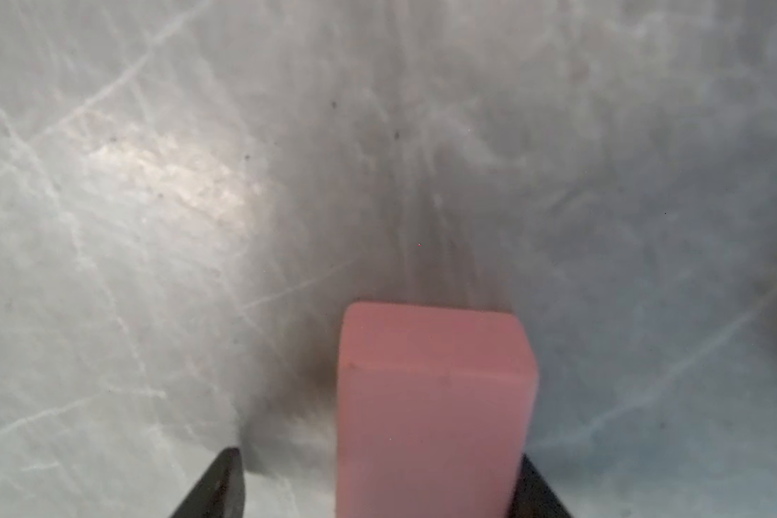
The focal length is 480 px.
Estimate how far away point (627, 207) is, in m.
0.07
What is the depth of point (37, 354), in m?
0.09
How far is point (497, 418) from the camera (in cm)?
7.2
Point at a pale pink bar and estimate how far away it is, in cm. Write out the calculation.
Position in the image: (434, 368)
Opposite edges: (337, 461), (516, 476)
Apparent size = √((516 - 337)² + (476 - 461)²) = 180 px
Physical size ≈ 2.8 cm
Depth = focal length × physical size / apparent size = 480 × 2.8 / 180 = 7.5 cm
